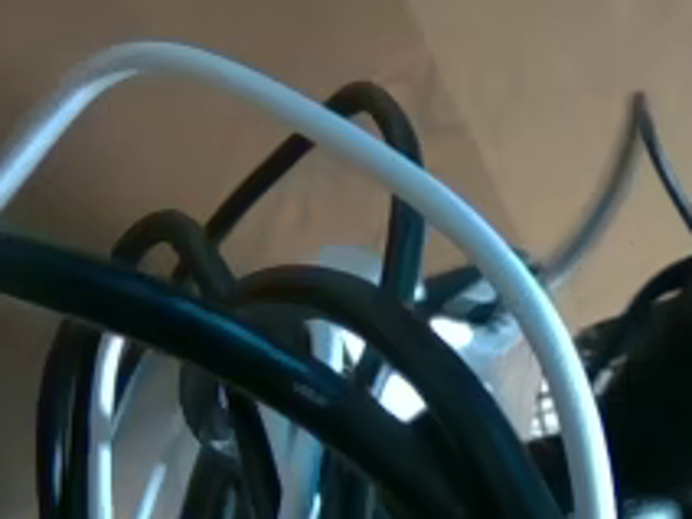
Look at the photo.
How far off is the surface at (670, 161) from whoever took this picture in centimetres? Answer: Looks like 92.4 centimetres.
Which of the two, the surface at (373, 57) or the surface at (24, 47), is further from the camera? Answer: It's the surface at (373, 57).
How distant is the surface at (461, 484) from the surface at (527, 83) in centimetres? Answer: Just about 86.2 centimetres.
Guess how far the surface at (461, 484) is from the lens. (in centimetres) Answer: Looks like 9.2 centimetres.
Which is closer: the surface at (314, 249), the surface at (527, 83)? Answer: Closer: the surface at (314, 249)
